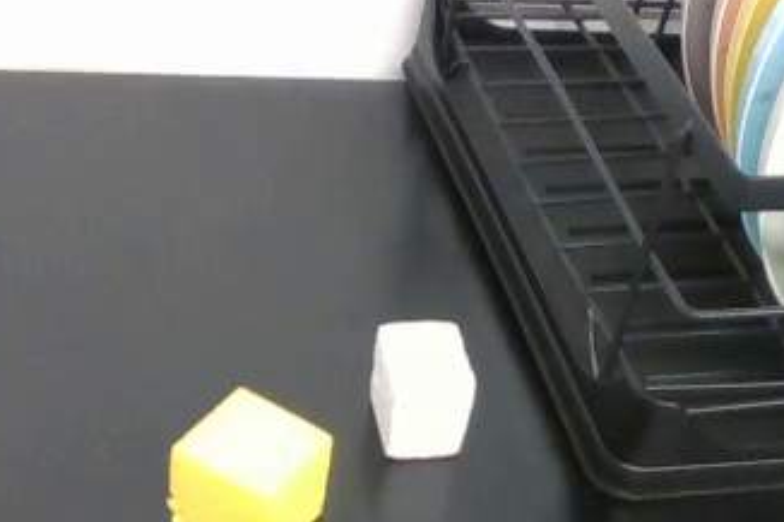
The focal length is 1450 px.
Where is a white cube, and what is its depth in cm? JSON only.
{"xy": [424, 381], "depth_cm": 50.2}
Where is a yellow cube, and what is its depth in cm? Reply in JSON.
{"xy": [253, 465], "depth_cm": 45.1}
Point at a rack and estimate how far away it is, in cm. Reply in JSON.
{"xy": [600, 253], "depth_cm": 61.5}
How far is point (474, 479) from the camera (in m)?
0.52
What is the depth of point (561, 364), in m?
0.56
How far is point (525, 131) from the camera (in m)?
0.69
